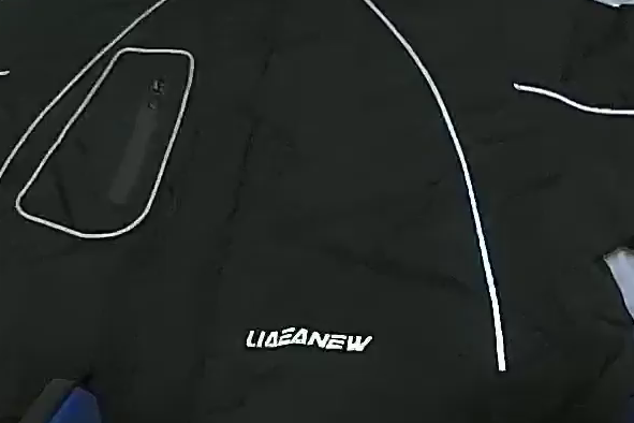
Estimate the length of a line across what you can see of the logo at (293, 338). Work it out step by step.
True size ≈ 7.3 cm
Opposite edges: (247, 337), (371, 341)
Apparent size = √((371 − 247)² + (341 − 337)²) = 124 px
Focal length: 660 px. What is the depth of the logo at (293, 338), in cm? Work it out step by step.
Distance = focal length × true size ÷ apparent size = 660 × 7.3 ÷ 124 = 38.9 cm
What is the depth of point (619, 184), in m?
0.405
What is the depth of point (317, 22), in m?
0.506
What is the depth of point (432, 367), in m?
0.361
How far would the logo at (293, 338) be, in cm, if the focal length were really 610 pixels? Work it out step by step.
Distance = focal length × true size ÷ apparent size = 610 × 7.3 ÷ 124 = 35.9 cm
